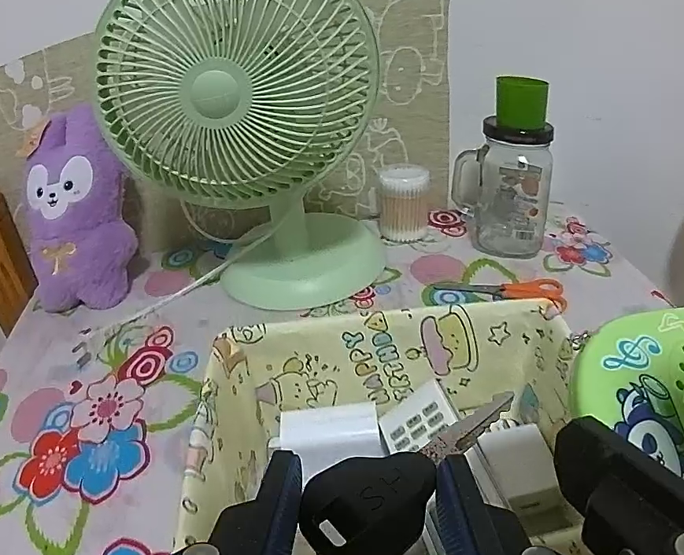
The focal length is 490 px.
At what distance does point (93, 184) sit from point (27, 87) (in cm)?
17.4

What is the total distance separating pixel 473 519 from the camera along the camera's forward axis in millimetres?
79

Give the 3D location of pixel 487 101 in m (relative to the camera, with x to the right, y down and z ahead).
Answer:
(0.179, -0.226, 0.564)

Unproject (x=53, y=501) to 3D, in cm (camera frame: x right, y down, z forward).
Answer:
(-21.5, 15.5, 28.0)

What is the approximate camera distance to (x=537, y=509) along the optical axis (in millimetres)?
227

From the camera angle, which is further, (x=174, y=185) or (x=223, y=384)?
(x=174, y=185)

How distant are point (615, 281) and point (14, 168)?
71.3 centimetres

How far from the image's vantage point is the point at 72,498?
28.2 centimetres

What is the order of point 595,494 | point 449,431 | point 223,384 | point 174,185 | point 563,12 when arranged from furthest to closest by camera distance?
point 563,12 > point 174,185 > point 223,384 > point 449,431 > point 595,494

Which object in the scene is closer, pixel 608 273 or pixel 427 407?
pixel 427 407

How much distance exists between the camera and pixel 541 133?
43.4 cm

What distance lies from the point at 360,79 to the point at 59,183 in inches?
13.20

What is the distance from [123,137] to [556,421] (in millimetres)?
365

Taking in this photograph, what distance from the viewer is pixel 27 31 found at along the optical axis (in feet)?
1.38

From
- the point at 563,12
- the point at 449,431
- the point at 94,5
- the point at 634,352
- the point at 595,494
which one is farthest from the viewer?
the point at 563,12

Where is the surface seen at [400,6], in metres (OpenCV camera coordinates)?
(0.062, -0.313, 0.490)

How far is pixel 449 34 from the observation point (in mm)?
515

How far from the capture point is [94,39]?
0.973ft

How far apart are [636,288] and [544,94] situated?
219mm

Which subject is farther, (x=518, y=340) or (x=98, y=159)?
(x=98, y=159)

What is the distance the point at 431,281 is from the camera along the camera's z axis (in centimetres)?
47.4

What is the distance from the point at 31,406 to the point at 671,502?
46.3 centimetres

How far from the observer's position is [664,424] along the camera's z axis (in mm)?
89
